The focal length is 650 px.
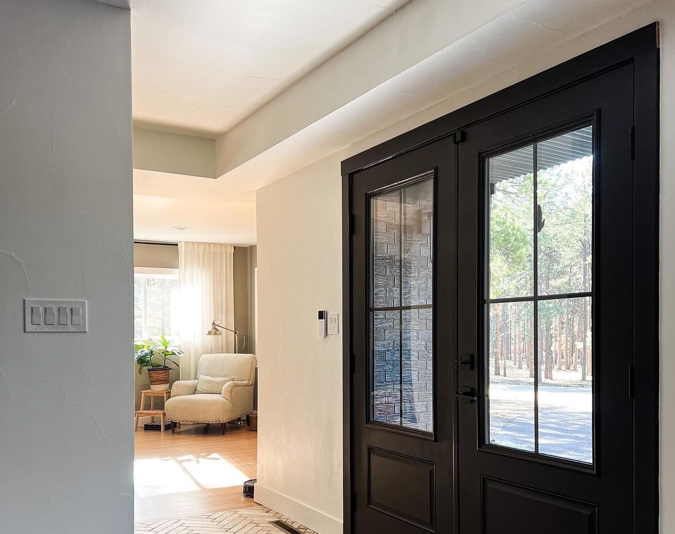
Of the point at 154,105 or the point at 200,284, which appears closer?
the point at 154,105

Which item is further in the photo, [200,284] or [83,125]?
[200,284]

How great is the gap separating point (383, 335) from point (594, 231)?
132cm

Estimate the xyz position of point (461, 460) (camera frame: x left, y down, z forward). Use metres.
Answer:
(-0.49, 0.77, 2.58)

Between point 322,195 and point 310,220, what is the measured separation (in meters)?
0.20

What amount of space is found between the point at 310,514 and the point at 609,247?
8.16 ft

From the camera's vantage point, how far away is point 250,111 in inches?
143

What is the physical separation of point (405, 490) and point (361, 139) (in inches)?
68.3

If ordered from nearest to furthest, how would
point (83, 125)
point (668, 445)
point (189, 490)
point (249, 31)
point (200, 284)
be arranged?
point (668, 445) → point (83, 125) → point (249, 31) → point (189, 490) → point (200, 284)

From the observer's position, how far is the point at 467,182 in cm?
260

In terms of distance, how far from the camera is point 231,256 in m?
8.88

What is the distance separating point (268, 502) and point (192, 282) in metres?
4.78

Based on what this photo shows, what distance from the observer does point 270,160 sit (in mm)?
3744

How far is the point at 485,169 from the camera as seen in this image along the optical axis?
2.53m

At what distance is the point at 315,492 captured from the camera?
146 inches

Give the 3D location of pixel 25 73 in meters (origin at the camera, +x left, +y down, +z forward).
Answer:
(1.00, -0.62, 2.07)

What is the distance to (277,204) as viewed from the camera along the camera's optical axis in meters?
4.24

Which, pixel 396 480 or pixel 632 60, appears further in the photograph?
pixel 396 480

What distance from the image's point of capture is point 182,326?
332 inches

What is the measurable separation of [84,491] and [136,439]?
518 cm

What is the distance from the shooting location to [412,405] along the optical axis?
293cm

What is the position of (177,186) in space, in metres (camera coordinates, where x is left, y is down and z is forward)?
(1.10, -0.56, 4.43)

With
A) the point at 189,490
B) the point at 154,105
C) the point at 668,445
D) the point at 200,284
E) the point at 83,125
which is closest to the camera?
the point at 668,445
